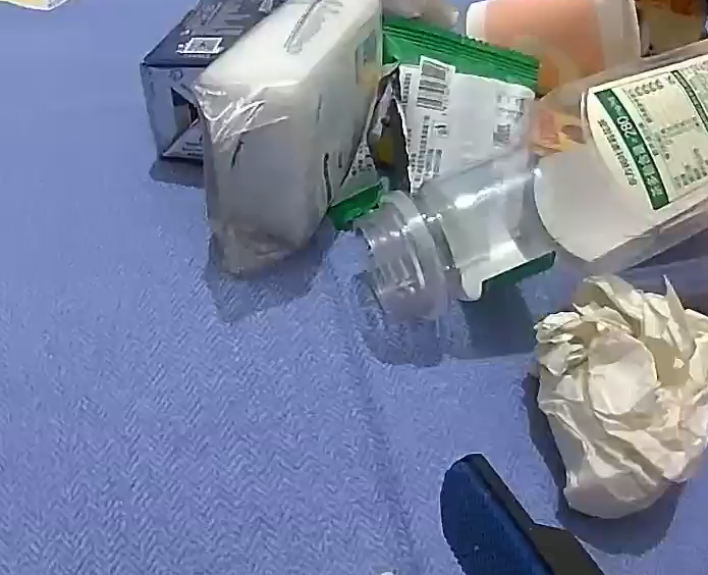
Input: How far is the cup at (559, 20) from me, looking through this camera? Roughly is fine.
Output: I'd estimate 10 in.
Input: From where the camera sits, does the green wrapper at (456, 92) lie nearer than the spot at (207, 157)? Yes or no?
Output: no
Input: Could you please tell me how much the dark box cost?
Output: Sorry, I can't tell from the photo.
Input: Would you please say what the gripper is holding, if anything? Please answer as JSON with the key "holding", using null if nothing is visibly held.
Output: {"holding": null}
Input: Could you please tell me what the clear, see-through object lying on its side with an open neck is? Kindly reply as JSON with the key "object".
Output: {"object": "plastic bottle"}
